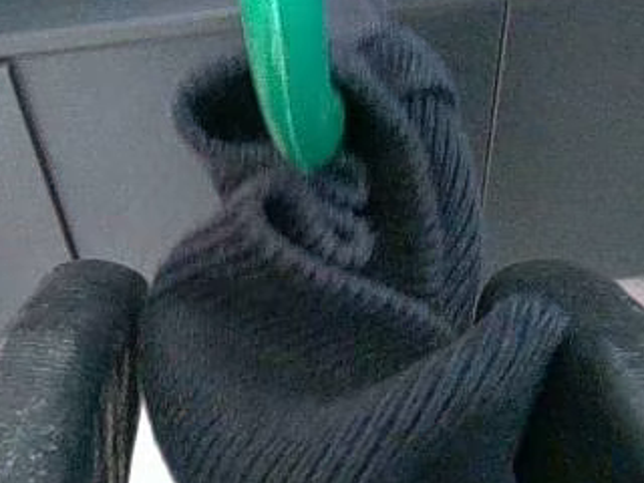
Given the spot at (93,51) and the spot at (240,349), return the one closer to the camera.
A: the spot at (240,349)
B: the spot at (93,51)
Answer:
A: the spot at (240,349)
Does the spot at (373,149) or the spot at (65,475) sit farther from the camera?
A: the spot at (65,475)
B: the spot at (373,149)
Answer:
B: the spot at (373,149)
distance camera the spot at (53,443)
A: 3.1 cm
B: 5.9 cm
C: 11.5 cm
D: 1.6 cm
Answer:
B: 5.9 cm
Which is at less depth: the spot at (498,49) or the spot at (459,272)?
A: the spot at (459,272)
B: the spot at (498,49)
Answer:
A: the spot at (459,272)
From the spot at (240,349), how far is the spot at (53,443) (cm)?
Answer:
2.3 cm.
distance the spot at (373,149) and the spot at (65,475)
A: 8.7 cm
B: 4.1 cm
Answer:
B: 4.1 cm
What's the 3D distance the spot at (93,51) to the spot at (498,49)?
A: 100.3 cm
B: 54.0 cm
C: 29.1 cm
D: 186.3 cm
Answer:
C: 29.1 cm
